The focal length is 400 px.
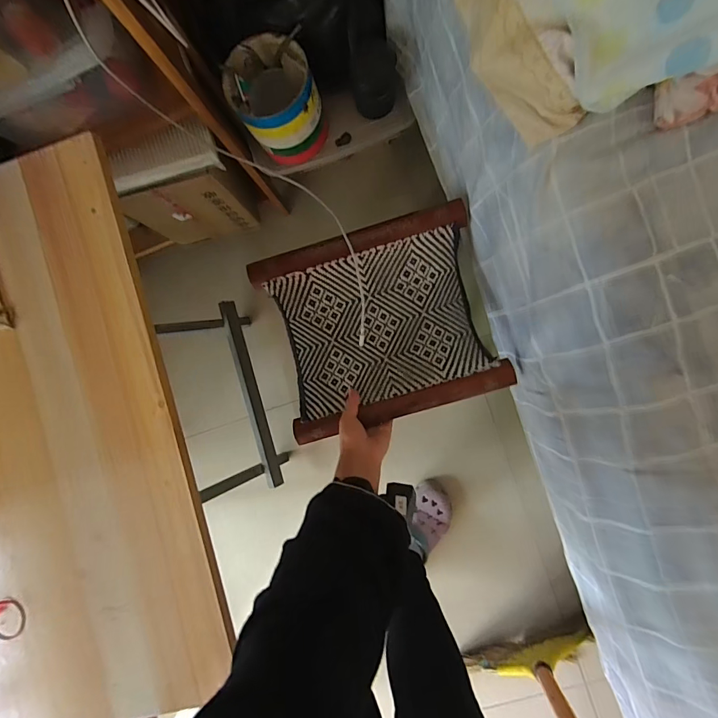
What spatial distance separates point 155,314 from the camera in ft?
2.793

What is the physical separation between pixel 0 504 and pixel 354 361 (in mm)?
465

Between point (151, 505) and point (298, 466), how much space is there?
0.532 m

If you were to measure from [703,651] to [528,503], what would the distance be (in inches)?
18.38

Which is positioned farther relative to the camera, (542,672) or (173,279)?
(173,279)

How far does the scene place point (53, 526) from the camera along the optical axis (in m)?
0.446

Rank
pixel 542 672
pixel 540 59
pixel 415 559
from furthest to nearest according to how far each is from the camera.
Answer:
pixel 415 559
pixel 542 672
pixel 540 59

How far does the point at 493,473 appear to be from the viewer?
95.2 centimetres

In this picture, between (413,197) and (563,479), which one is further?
(413,197)

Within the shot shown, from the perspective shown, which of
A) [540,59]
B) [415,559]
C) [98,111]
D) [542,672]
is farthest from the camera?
[415,559]

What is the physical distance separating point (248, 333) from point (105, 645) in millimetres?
668

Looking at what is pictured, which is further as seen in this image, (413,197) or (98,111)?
(413,197)

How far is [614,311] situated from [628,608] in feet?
1.285

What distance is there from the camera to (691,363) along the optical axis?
417 millimetres

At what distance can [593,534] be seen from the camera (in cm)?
52.7

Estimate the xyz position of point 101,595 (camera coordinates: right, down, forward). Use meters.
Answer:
(-0.283, 0.259, 0.435)

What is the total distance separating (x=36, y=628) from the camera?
449 millimetres

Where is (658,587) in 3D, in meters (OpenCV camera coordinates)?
(0.356, 0.271, 0.470)

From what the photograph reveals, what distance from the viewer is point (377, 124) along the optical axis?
0.671m

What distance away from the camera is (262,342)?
99.6cm

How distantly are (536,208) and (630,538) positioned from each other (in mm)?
410

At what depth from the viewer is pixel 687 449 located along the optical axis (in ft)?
1.419

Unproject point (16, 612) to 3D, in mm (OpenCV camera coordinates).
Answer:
(-389, 288, 450)
